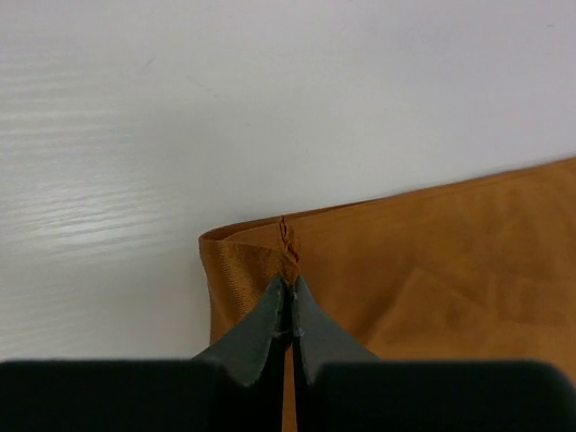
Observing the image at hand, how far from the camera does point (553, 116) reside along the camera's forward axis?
0.327 meters

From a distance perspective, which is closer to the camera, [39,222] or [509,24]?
[39,222]

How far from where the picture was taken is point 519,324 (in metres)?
0.269

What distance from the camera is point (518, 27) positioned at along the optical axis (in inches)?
13.18

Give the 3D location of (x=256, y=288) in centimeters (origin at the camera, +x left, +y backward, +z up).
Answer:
(1.5, -20.4, -3.5)

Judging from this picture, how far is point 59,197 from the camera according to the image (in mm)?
194

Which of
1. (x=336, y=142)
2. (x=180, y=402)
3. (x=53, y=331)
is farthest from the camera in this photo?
(x=336, y=142)

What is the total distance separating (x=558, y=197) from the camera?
307 millimetres

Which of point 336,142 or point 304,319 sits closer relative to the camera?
point 304,319

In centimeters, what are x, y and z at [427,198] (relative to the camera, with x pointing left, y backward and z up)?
(-8.7, -26.4, 1.1)

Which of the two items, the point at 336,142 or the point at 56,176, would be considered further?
the point at 336,142

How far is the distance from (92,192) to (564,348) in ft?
1.002

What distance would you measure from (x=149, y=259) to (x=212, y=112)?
0.085 metres

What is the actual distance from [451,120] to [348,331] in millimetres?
161

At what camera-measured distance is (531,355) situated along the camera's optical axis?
0.879 feet

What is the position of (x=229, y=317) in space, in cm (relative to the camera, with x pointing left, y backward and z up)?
(2.8, -20.1, -4.8)

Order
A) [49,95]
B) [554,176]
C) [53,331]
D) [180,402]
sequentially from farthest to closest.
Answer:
1. [554,176]
2. [49,95]
3. [53,331]
4. [180,402]

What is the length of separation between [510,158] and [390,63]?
0.110 m

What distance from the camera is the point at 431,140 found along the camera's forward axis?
27.8 centimetres

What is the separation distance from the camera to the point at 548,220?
29.8 centimetres

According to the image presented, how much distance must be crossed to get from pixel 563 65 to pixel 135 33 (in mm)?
329

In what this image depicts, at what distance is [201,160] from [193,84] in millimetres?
43

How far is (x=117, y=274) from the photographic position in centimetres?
19.6
